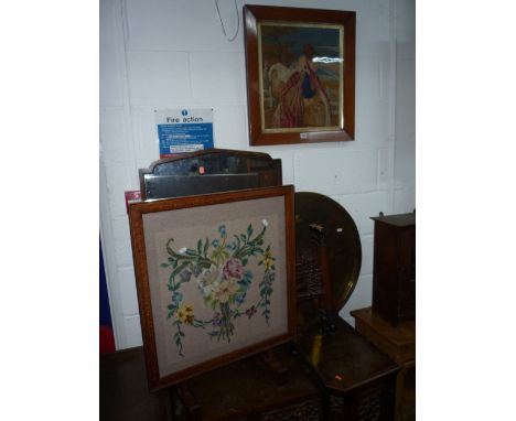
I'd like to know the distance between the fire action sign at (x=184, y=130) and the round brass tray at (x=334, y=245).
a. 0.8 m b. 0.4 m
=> a
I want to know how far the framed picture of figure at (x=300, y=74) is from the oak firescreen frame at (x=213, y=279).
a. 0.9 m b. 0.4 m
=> a
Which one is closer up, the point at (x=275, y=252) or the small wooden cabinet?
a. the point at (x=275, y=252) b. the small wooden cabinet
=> a
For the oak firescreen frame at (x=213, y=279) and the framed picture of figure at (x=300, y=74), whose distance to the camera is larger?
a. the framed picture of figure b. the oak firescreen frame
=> a
